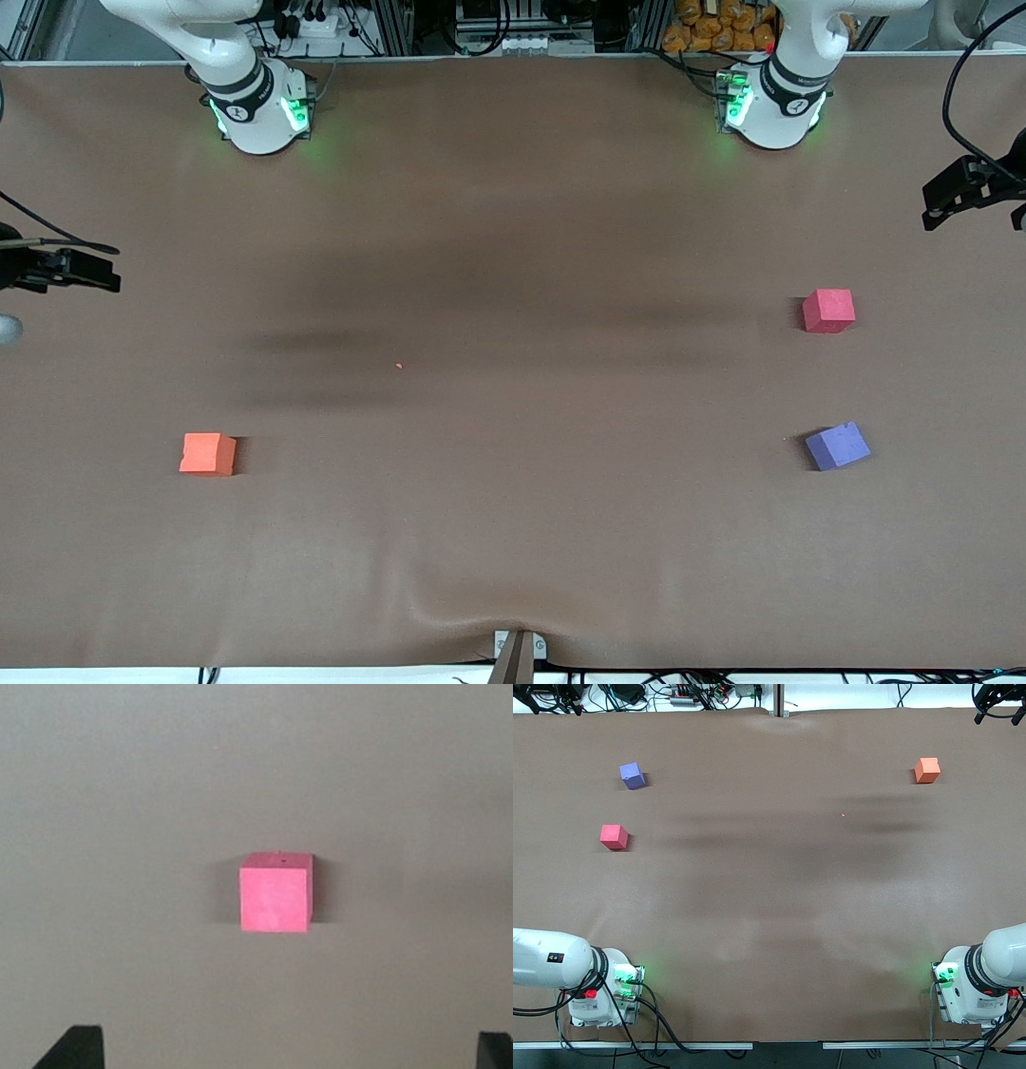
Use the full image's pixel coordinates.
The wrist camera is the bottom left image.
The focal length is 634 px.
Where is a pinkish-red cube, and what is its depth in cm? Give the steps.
Location: (274, 893)
Opposite edges: (240, 893), (313, 893)
Size in the image = 313 − 240 = 73 px
Real size ≈ 6.5 cm
Depth = focal length × real size ÷ size in the image = 634 × 6.5 ÷ 73 = 56.5 cm
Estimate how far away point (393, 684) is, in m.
0.580
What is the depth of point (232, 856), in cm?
61.6
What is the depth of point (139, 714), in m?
0.594
